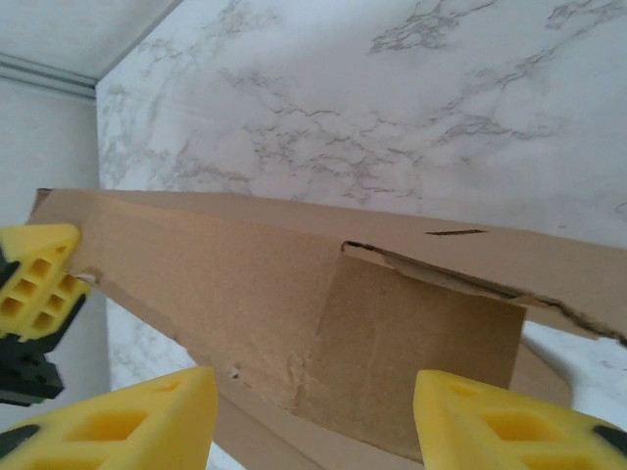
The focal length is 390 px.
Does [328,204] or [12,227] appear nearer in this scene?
[12,227]

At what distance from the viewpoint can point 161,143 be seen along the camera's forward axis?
0.50 m

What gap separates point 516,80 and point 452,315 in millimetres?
180

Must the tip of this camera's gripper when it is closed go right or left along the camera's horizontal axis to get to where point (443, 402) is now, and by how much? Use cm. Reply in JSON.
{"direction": "right", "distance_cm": 2.4}

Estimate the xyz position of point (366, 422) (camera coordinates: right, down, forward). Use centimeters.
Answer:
(1.4, 4.9, 10.2)

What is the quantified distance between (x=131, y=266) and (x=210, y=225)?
0.06 meters

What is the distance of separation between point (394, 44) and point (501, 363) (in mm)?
242

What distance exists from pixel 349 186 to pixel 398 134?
54mm

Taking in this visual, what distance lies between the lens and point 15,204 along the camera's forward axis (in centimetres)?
61.3

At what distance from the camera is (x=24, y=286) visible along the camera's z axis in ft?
0.67

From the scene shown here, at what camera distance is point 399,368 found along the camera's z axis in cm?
10.3

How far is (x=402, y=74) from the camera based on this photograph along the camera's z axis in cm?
26.7

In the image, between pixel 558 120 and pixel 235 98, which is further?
pixel 235 98

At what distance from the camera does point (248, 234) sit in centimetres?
14.0

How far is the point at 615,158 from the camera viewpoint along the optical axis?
0.19 metres

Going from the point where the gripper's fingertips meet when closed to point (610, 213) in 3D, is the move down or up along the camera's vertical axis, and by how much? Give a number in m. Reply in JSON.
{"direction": "up", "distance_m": 0.048}

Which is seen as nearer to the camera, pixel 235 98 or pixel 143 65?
pixel 235 98

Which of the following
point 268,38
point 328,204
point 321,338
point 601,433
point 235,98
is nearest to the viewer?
point 601,433

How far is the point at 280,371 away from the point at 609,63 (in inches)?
8.50

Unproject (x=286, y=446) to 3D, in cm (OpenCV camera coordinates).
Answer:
(-2.4, 19.0, 34.8)

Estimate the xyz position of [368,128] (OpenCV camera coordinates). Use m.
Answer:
(0.041, -0.081, 0.287)

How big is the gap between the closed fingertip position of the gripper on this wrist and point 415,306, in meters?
0.03

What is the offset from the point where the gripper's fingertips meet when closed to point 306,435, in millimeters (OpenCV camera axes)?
(-7, 134, 239)

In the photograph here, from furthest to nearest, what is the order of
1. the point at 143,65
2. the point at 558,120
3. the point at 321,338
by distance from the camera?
1. the point at 143,65
2. the point at 558,120
3. the point at 321,338

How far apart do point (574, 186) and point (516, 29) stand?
0.315 feet

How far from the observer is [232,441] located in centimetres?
40.2

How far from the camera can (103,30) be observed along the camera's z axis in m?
0.56
